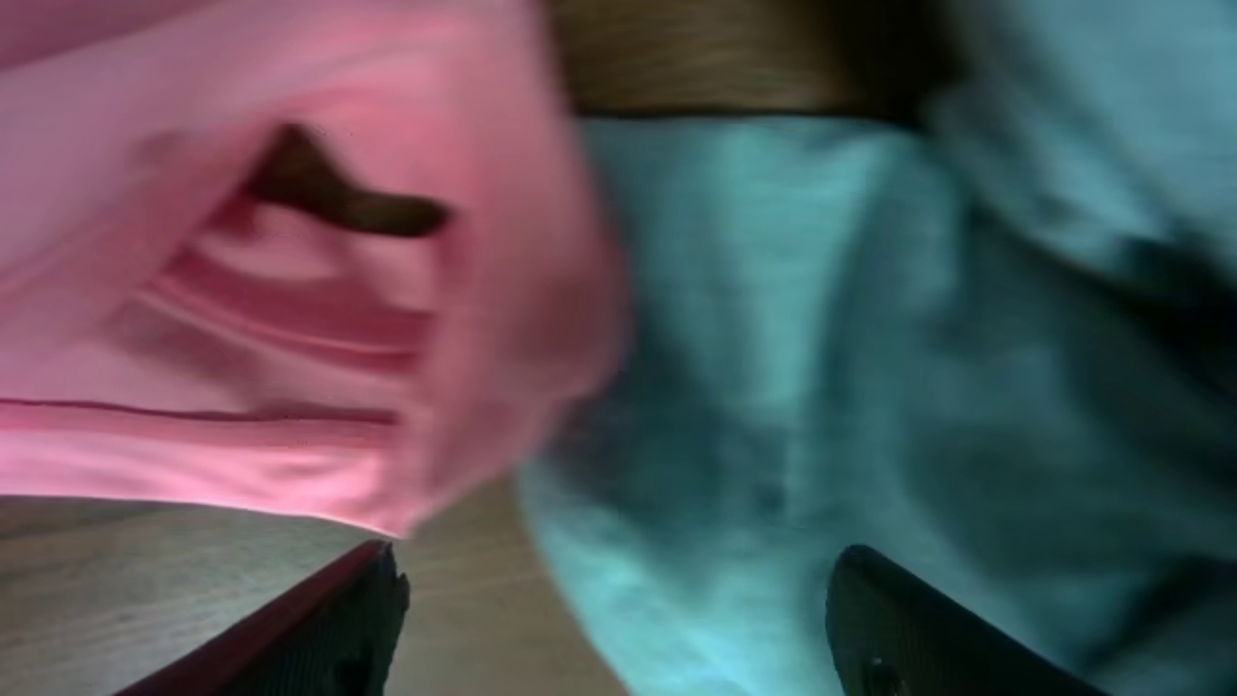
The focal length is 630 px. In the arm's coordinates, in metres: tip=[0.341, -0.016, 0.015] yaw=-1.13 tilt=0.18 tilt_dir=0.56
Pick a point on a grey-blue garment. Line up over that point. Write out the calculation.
Grey-blue garment: at (924, 383)
Going straight down, the gripper lands at: (614, 520)
Gap right in the image ~ 0.049 m
Gap up in the image ~ 0.028 m
Image right, in the arm's axes = (cos(yaw), sin(yaw)) = (cos(-1.13), sin(-1.13)) = (0.427, -0.904)
Image up, in the arm's axes = (-sin(yaw), cos(yaw)) = (0.904, 0.427)
Move = gap right * image right + gap up * image up = 0.049 * (0.427, -0.904) + 0.028 * (0.904, 0.427) = (0.046, -0.032) m
New position = tip + move = (0.341, -0.016) + (0.046, -0.032) = (0.387, -0.048) m
Distance to move = sqrt(0.046**2 + (-0.032)**2) = 0.056 m
Lined up before the move (within 0.02 m)? 0.056 >= 0.02, so no
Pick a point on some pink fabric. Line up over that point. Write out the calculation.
Pink fabric: at (273, 364)
Going straight down, the gripper lands at: (614, 520)
Gap right in the image ~ -0.058 m
Gap up in the image ~ 0.027 m
Image right, in the arm's axes = (cos(yaw), sin(yaw)) = (cos(-1.13), sin(-1.13)) = (0.427, -0.904)
Image up, in the arm's axes = (-sin(yaw), cos(yaw)) = (0.904, 0.427)
Move = gap right * image right + gap up * image up = -0.058 * (0.427, -0.904) + 0.027 * (0.904, 0.427) = (0.000, 0.064) m
New position = tip + move = (0.341, -0.016) + (0.000, 0.064) = (0.341, 0.048) m
Distance to move = sqrt(0.000**2 + 0.064**2) = 0.064 m
Lined up before the move (within 0.02 m)? 0.064 >= 0.02, so no
